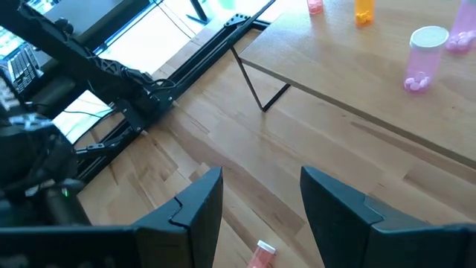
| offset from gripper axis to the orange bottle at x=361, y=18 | Right 147 millimetres; up 89 millimetres |
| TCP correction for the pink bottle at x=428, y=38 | Right 148 millimetres; up 61 millimetres |
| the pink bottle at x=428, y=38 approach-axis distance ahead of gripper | 125 millimetres |
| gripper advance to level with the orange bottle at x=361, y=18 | 259 millimetres |
